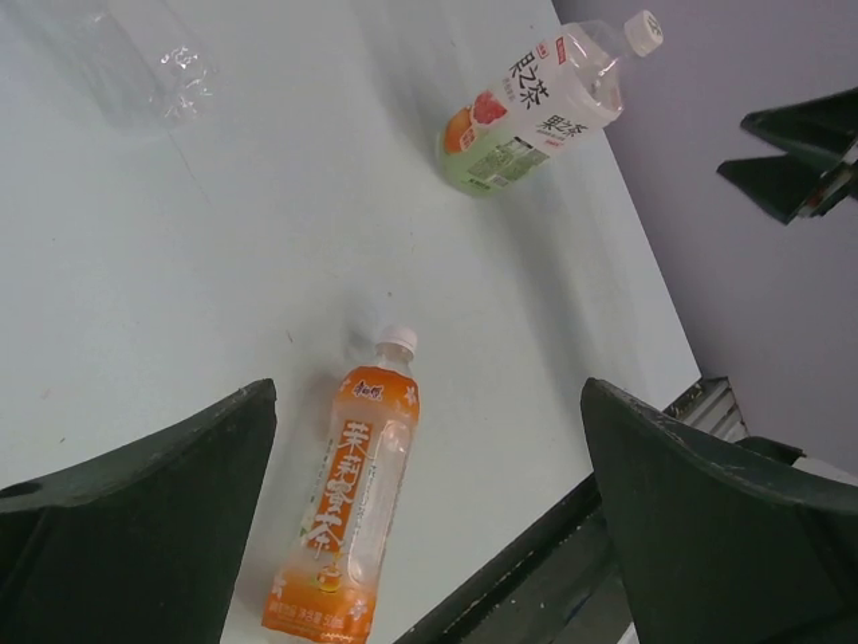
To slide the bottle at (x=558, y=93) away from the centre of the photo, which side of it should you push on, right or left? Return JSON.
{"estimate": "left"}
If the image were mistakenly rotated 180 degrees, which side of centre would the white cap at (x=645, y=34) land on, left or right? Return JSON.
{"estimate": "left"}
